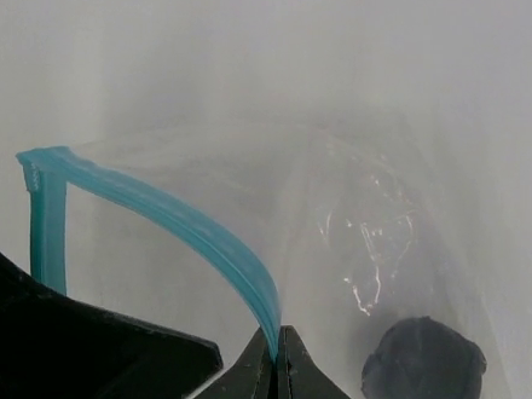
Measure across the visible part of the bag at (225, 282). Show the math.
Actual size ~ 24.0 cm
Edge pixels: (66, 292), (468, 269)
Apparent size = sqrt((468 - 66)**2 + (292 - 269)**2) = 403 px
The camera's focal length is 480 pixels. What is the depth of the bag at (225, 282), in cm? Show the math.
Distance from the camera = focal length * actual size / apparent size = 480 * 24.0 / 403 = 28.6 cm
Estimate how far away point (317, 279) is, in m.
0.281
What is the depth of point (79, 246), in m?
0.292
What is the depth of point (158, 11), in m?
0.300
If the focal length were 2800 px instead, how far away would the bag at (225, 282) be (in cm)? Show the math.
Distance from the camera = focal length * actual size / apparent size = 2800 * 24.0 / 403 = 166.7 cm
